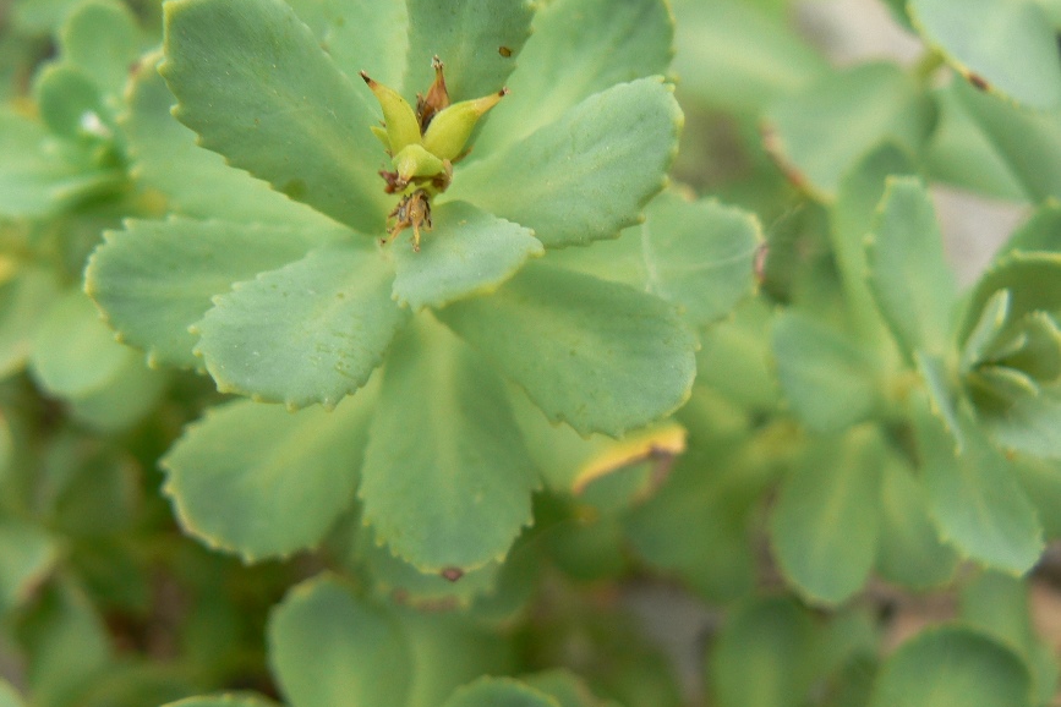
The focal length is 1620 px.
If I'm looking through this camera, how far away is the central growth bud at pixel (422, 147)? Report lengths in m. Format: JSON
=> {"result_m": 0.148}
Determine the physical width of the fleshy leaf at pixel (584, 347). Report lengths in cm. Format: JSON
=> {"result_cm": 1.4}
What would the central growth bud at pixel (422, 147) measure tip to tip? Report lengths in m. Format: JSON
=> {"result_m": 0.017}
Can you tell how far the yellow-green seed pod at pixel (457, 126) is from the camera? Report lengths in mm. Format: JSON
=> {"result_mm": 147}
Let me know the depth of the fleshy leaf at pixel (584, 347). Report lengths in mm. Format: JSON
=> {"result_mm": 152}
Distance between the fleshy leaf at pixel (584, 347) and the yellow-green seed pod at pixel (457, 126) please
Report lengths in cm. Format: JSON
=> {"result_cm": 2.4}
